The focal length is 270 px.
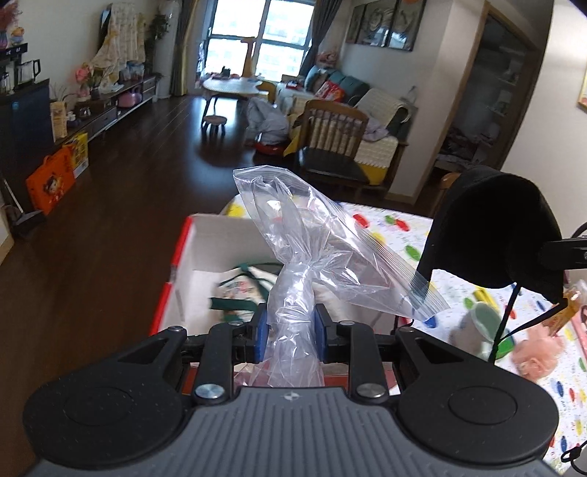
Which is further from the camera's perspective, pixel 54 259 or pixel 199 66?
pixel 199 66

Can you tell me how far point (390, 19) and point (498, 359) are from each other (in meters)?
3.185

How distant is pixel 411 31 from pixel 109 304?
3.025 meters

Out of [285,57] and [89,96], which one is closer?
[89,96]

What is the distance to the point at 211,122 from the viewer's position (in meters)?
2.660

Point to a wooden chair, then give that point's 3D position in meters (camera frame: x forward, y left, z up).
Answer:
[334,146], at (1.821, -0.307, 0.683)

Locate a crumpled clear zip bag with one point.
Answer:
(311, 249)

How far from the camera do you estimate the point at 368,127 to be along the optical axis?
179.8 cm

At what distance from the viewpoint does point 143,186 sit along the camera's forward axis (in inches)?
70.81

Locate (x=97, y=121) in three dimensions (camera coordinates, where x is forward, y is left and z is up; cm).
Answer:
(198.8, 186.9, 119.8)

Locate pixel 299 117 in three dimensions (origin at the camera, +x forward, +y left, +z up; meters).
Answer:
(2.246, -0.085, 1.122)

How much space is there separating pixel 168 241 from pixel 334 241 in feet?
4.814

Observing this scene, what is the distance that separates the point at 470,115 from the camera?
3023 mm

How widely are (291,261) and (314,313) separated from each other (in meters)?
0.040

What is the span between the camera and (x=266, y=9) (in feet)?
10.756

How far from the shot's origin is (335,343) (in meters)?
0.097

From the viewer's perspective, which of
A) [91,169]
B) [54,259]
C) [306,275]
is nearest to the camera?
[306,275]

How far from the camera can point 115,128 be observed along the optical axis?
2.506 metres

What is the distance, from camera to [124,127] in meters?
2.562
